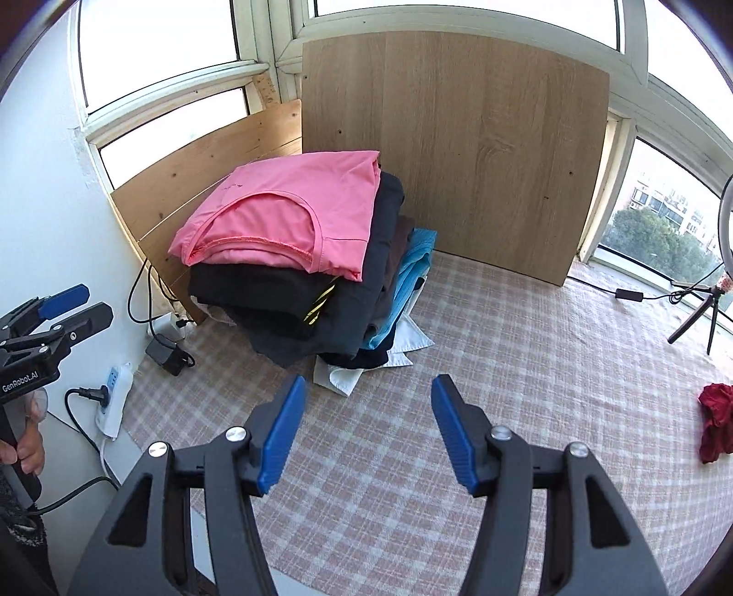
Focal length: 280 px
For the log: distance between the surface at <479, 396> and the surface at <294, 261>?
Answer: ~28.8 cm
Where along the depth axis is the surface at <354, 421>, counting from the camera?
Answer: ~33.3 cm
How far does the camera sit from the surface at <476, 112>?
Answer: ~33.8 cm
